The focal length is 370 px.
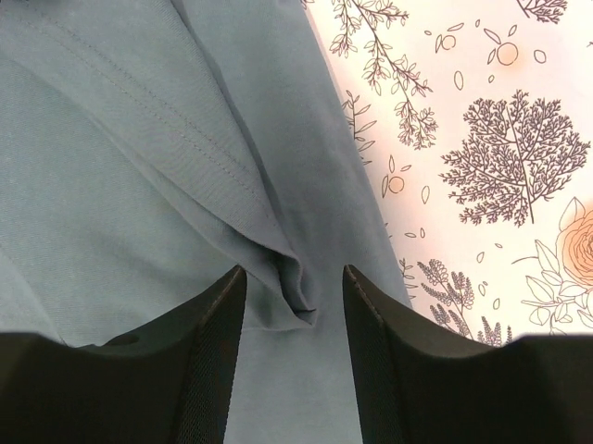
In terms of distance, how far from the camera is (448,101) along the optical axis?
0.159m

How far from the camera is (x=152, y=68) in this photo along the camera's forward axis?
0.146m

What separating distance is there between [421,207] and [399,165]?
0.022 m

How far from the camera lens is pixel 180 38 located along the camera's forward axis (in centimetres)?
14.4

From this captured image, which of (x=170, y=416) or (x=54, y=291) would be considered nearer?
(x=170, y=416)

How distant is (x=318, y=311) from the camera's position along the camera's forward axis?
16.8 cm

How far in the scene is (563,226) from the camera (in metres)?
0.165

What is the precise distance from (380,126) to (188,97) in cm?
8.3

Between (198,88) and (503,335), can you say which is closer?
(198,88)

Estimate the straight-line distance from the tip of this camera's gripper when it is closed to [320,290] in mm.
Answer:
24

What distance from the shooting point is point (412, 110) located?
160 mm

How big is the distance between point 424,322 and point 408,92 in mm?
110

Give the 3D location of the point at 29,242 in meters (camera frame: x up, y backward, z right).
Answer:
(-0.008, -0.164, -0.122)

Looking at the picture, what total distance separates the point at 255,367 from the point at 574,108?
0.186 m

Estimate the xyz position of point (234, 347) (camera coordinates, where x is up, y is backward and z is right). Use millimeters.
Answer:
(-42, -125, -21)

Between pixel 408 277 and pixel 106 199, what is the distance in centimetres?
14.3

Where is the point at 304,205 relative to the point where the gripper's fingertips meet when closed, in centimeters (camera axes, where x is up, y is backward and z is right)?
(2.8, -0.9, 0.5)

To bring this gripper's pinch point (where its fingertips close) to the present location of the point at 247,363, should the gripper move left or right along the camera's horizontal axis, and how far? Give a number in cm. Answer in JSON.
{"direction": "left", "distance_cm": 2.2}

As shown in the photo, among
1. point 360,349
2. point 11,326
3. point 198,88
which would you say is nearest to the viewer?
point 360,349

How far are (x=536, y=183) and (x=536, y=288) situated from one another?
0.049 meters

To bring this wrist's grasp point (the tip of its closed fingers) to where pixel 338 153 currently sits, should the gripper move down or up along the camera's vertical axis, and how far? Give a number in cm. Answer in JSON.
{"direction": "up", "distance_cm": 5.0}

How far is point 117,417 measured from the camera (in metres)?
0.052

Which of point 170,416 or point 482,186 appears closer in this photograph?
point 170,416

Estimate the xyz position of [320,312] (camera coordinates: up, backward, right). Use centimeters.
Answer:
(-4.0, -17.0, 1.1)

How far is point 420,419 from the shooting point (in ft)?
0.201

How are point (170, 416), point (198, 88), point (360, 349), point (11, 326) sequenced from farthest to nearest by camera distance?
point (11, 326)
point (198, 88)
point (360, 349)
point (170, 416)

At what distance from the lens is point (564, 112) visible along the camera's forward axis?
157 millimetres
